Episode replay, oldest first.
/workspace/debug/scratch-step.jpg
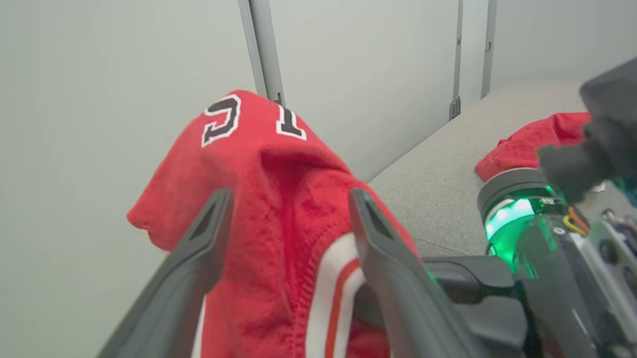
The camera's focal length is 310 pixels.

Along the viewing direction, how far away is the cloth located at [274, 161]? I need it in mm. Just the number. 118
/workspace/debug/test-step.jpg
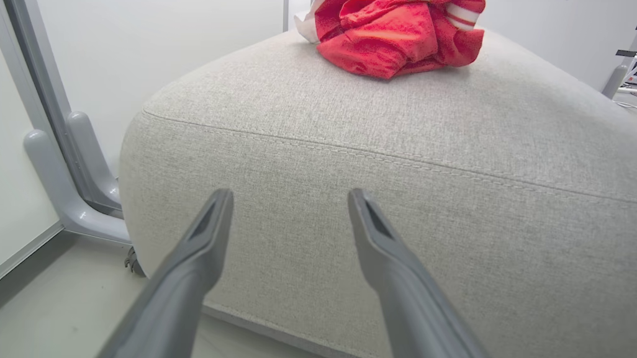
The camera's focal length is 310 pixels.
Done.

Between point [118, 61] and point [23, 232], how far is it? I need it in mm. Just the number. 342
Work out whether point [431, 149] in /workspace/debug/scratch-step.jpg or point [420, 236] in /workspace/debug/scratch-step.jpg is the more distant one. point [431, 149] in /workspace/debug/scratch-step.jpg
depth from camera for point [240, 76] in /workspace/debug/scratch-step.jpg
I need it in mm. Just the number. 602
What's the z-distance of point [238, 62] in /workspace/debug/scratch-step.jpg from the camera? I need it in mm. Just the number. 592
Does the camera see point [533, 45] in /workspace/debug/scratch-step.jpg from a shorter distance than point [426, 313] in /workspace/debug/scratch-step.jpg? Nope.
